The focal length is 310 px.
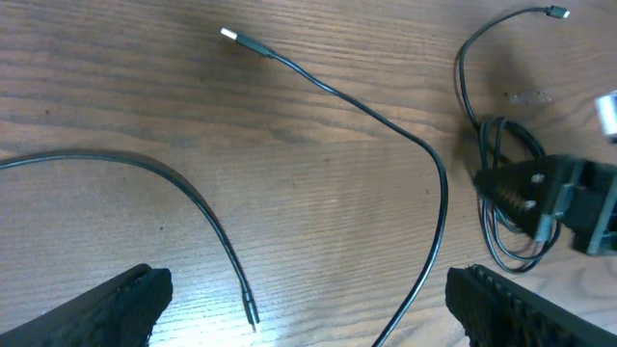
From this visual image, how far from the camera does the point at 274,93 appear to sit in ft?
0.876

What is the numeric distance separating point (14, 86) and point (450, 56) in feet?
1.278

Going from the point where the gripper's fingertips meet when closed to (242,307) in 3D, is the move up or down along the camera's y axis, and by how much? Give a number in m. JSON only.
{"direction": "down", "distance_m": 0.068}

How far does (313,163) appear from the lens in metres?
0.274

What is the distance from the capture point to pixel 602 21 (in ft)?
1.615

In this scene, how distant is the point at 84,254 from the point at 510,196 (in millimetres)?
321

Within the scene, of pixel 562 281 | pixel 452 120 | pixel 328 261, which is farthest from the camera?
pixel 562 281

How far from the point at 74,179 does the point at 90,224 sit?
3.1 cm

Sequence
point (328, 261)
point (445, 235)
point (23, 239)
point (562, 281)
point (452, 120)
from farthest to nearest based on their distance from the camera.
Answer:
point (562, 281)
point (452, 120)
point (445, 235)
point (328, 261)
point (23, 239)

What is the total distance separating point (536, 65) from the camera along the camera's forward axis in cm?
41.3

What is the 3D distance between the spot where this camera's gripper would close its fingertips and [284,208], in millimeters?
165

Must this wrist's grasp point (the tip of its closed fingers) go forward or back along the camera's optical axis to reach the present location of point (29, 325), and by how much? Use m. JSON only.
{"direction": "back", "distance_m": 0.036}

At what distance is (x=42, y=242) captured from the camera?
0.641 feet

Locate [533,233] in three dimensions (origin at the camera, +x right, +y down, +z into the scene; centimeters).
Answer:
(17.1, 4.6, 23.8)

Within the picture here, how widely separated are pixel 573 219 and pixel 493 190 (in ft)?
0.201

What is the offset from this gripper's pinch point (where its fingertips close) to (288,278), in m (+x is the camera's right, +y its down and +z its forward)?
(-0.017, 0.051, 0.158)

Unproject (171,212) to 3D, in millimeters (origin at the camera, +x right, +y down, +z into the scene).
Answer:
(-101, 28, 226)

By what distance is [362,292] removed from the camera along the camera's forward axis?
0.277 m

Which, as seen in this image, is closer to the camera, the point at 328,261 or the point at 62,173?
the point at 62,173

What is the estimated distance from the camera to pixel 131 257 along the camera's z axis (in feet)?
0.698

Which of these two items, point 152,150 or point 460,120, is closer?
point 152,150

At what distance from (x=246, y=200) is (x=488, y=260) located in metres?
0.271

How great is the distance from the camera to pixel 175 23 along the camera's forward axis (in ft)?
0.796

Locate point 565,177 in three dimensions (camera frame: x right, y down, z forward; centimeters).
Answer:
(18.5, 0.3, 22.5)

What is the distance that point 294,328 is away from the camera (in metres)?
0.250

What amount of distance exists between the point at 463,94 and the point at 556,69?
19.6 cm

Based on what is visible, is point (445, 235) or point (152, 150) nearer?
point (152, 150)
